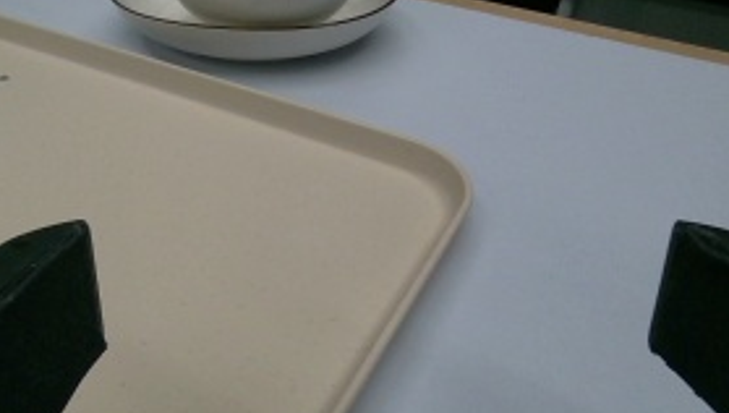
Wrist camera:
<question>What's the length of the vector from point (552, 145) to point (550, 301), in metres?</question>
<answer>0.105m</answer>
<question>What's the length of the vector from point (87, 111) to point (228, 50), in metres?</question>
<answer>0.077m</answer>
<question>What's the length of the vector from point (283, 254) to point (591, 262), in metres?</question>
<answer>0.112m</answer>
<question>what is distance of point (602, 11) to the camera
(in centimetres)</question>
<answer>158.1cm</answer>
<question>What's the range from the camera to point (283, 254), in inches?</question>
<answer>7.8in</answer>
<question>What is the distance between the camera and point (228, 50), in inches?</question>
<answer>11.6in</answer>
